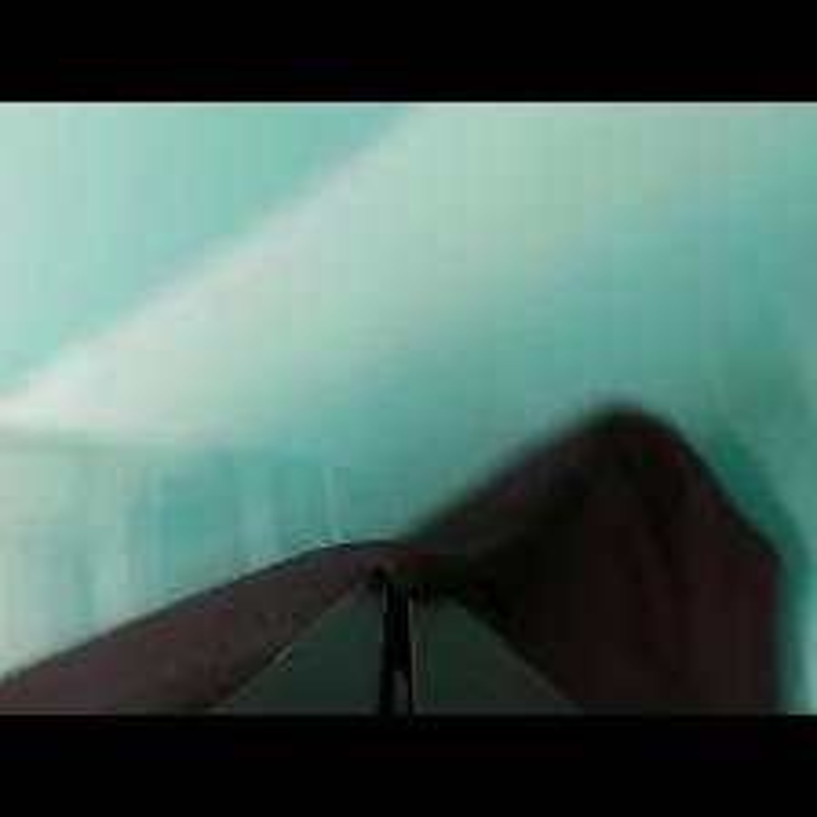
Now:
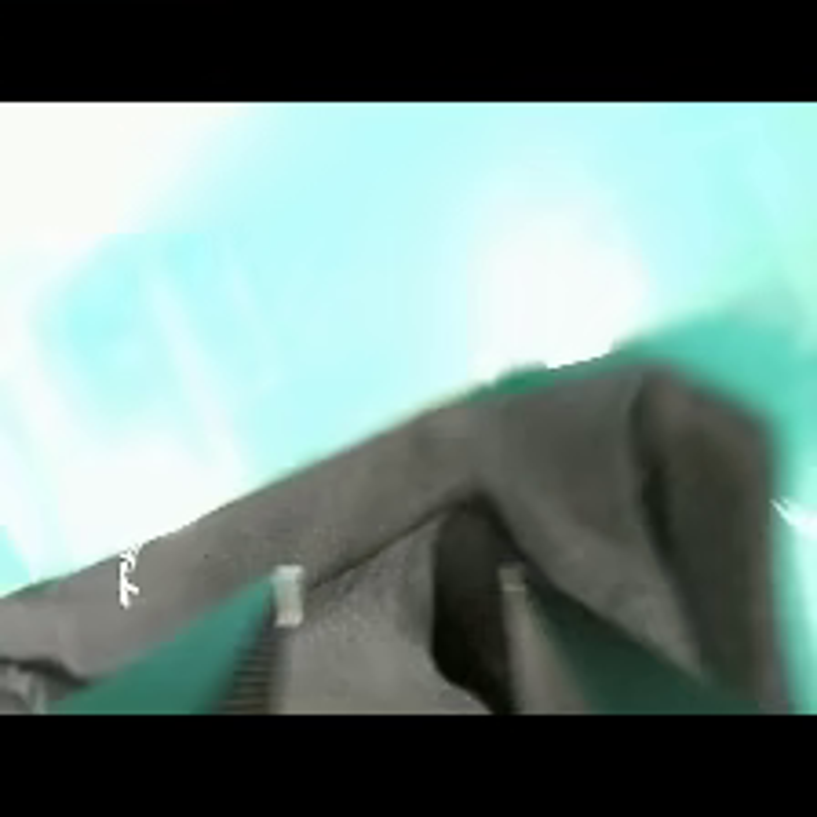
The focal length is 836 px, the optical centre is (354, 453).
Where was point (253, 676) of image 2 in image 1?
on the gripper
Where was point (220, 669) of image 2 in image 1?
on the gripper
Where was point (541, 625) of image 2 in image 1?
on the gripper
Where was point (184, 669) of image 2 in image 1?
on the gripper
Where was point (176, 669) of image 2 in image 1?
on the gripper
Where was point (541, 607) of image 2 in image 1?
on the gripper
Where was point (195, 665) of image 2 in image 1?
on the gripper
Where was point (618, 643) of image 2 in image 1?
on the gripper
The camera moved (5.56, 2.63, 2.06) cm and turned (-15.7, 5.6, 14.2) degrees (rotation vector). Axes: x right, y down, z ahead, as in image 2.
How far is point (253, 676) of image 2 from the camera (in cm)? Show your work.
Match in image 1: it moves with the camera, so can't triangulate
Depth by eye ≈ 16.5 cm
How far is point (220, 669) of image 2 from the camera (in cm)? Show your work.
Match in image 1: it moves with the camera, so can't triangulate
Depth by eye ≈ 14.4 cm
